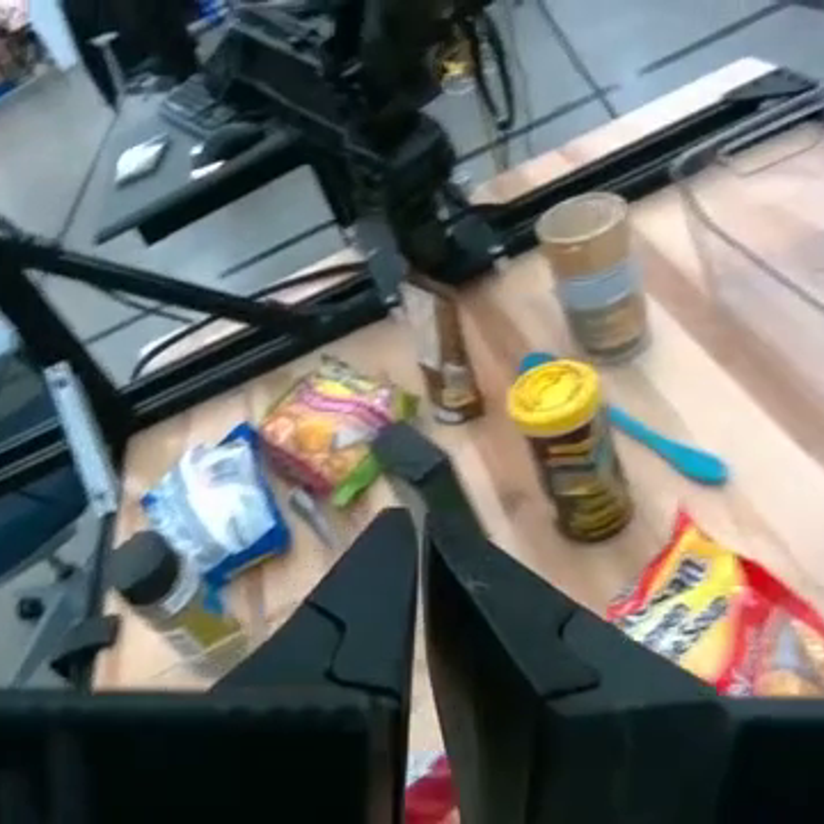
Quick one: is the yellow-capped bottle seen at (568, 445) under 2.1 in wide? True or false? true
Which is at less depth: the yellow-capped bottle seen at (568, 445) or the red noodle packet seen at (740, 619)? The red noodle packet sits closer.
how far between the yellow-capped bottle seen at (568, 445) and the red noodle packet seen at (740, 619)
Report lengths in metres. Close to 0.118 m.
